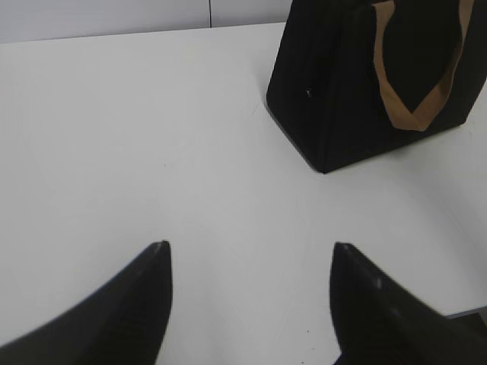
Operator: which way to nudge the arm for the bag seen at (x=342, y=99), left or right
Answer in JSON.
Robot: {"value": "right"}
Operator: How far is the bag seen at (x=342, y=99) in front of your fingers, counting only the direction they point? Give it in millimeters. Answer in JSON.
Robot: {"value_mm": 307}
